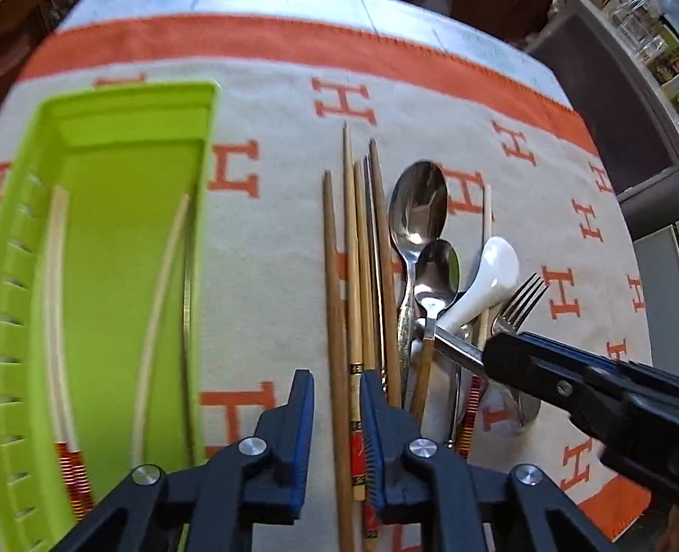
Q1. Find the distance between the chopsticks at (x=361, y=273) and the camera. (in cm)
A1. About 19.8 centimeters.

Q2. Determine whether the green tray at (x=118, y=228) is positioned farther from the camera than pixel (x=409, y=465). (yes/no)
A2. yes

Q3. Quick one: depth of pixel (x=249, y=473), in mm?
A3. The camera is 67 millimeters from pixel (x=249, y=473).

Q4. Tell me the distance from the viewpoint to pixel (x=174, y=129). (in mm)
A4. Around 181 millimeters.

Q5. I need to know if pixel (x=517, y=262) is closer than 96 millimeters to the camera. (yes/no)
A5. no

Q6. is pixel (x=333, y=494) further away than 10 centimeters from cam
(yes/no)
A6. yes

